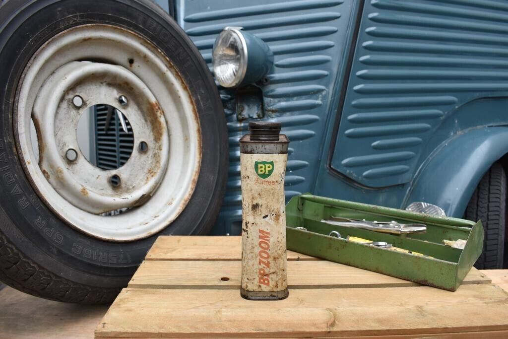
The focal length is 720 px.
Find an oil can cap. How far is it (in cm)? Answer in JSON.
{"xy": [265, 131], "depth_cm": 117.0}
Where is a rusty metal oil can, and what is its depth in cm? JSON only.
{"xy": [264, 213], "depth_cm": 118.6}
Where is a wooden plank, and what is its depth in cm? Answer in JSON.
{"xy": [296, 275], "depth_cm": 131.3}
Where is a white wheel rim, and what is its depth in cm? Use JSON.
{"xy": [145, 114], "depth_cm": 170.1}
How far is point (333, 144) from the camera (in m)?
1.727
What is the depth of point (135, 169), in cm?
167.5
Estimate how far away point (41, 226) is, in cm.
137.6
